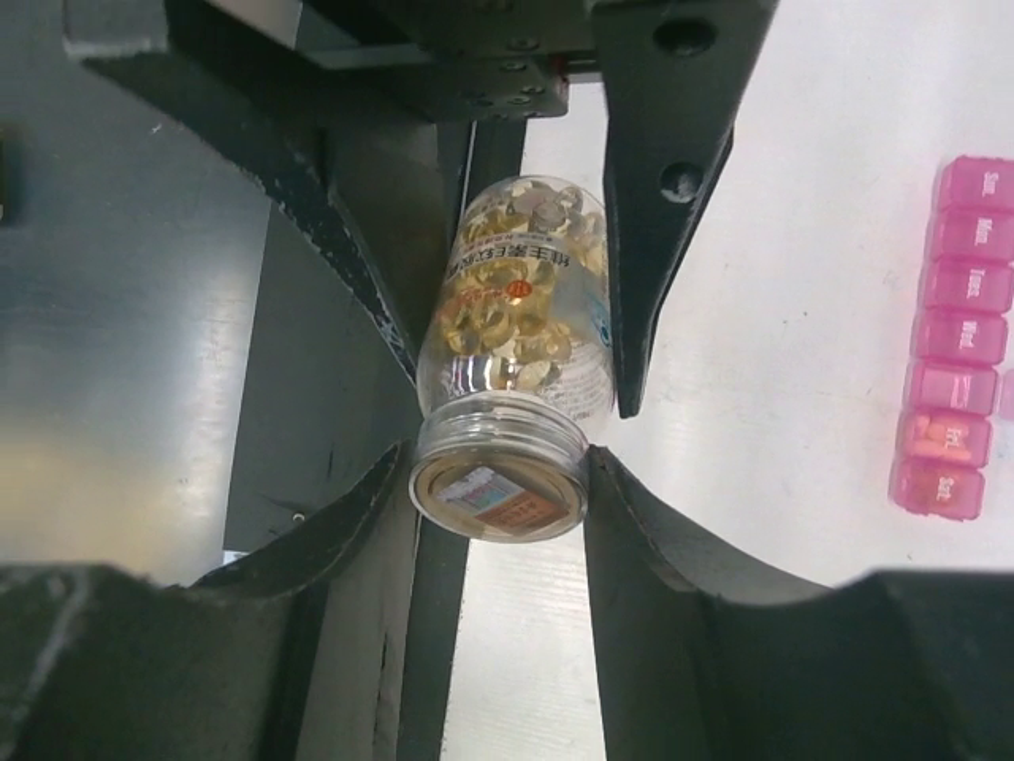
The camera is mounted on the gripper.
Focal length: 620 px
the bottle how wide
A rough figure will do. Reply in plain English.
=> 5 cm wide.
